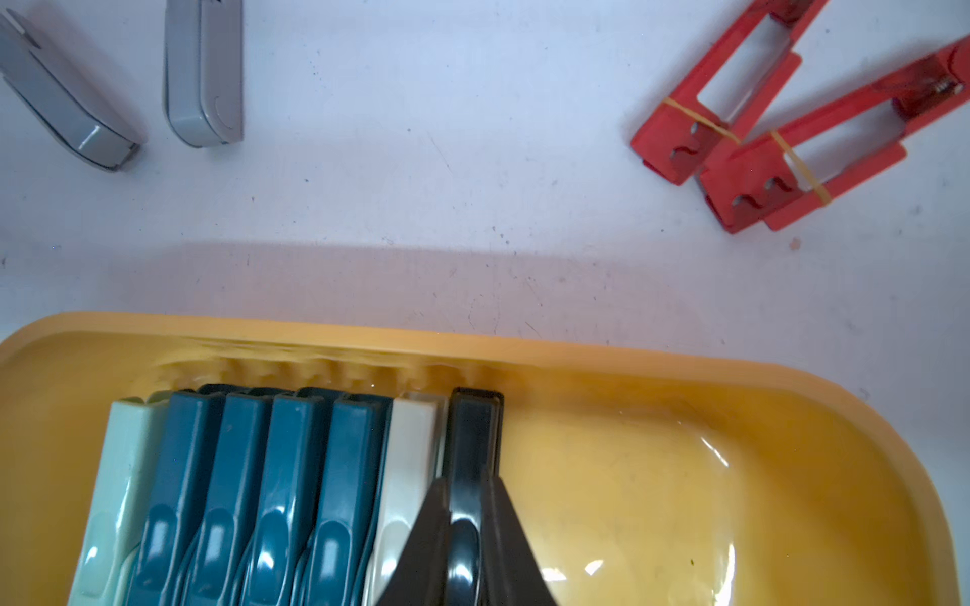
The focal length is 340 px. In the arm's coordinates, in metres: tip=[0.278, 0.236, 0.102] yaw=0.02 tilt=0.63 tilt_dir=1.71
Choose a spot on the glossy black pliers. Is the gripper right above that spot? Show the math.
Glossy black pliers: pixel (472, 419)
Spot straight below the gripper: (495, 448)
Error right in the picture ≈ -0.011 m
Error up in the picture ≈ 0.011 m
Picture right, in the arm's axes = (cos(yaw), sin(yaw)) = (cos(0.02), sin(0.02)) = (1.000, 0.020)
Picture up, in the arm's axes = (-sin(yaw), cos(yaw)) = (-0.020, 1.000)
Move = error right · picture right + error up · picture up = -0.011 · (1.000, 0.020) + 0.011 · (-0.020, 1.000) = (-0.011, 0.011) m
Goal = tip + move = (0.278, 0.236) + (-0.011, 0.011) = (0.267, 0.247) m
Length of the move = √((-0.011)² + 0.011²) = 0.016 m
Lined up (within 0.02 m)? 0.016 < 0.02, so yes
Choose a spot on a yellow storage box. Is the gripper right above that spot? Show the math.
Yellow storage box: pixel (735, 379)
Spot straight below the gripper: (495, 448)
Error right in the picture ≈ 0.081 m
Error up in the picture ≈ 0.030 m
Picture right, in the arm's axes = (cos(yaw), sin(yaw)) = (cos(0.02), sin(0.02)) = (1.000, 0.020)
Picture up, in the arm's axes = (-sin(yaw), cos(yaw)) = (-0.020, 1.000)
Move = error right · picture right + error up · picture up = 0.081 · (1.000, 0.020) + 0.030 · (-0.020, 1.000) = (0.080, 0.032) m
Goal = tip + move = (0.278, 0.236) + (0.080, 0.032) = (0.358, 0.268) m
Length of the move = √(0.080² + 0.032²) = 0.086 m
Lined up (within 0.02 m)? 0.086 ≥ 0.02, so no
